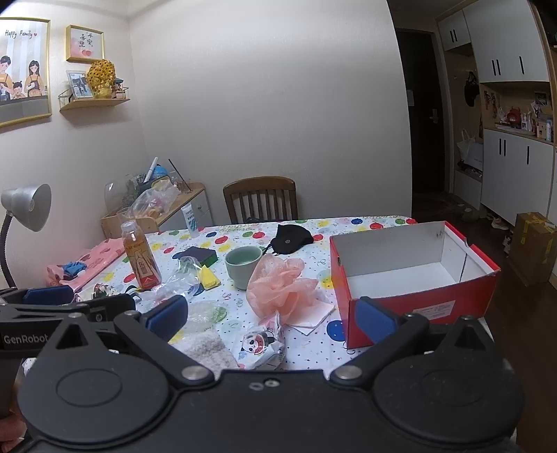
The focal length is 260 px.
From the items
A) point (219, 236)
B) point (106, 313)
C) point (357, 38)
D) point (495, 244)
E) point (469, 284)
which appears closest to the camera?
point (106, 313)

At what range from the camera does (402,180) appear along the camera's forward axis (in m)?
1.401

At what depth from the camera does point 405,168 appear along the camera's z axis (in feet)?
4.479

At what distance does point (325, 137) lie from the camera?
53.59 inches

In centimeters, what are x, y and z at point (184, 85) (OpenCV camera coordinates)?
(-53.5, -91.1, 130.2)

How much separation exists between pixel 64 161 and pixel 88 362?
123.6cm

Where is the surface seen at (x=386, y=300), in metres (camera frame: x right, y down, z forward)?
(0.154, 0.085, 0.323)

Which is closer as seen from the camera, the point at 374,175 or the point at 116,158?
the point at 116,158

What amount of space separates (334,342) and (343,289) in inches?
3.69

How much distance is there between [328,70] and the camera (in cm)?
119.0

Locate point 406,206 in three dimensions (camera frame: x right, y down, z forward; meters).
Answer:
(0.833, -0.195, 1.464)

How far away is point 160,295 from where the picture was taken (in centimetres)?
58.1

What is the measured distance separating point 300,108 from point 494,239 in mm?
2060

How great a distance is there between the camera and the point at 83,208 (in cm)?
96.5

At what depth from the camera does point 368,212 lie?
151.6cm

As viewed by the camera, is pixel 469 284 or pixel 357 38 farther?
pixel 357 38

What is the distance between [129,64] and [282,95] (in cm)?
103.2

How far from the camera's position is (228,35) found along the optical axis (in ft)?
3.763

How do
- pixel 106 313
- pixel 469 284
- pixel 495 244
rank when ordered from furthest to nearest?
pixel 495 244
pixel 469 284
pixel 106 313

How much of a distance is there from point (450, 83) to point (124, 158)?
10.938ft

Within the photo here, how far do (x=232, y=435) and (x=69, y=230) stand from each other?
47.84 inches

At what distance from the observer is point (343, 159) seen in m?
1.402

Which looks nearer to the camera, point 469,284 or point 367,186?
point 469,284
